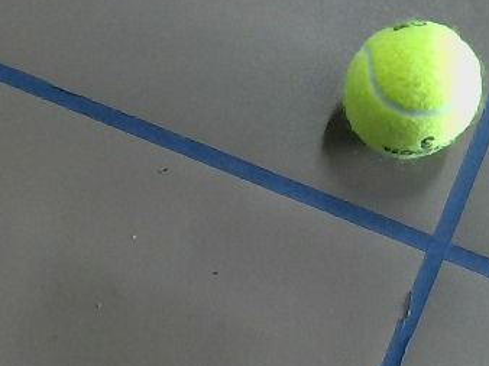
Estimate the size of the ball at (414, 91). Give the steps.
Actual span ≈ 6.5 cm
Opposite edges: (365, 42), (458, 135)
Apparent span = √((458 − 365)² + (135 − 42)²) = 132 px
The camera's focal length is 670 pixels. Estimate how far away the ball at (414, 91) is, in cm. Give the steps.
Depth = focal length × actual span ÷ apparent span = 670 × 6.5 ÷ 132 = 33.0 cm
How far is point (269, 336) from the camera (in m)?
0.37
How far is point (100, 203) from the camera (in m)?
0.38
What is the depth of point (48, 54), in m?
0.38
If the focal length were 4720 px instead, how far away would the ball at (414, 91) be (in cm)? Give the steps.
Depth = focal length × actual span ÷ apparent span = 4720 × 6.5 ÷ 132 = 232.4 cm
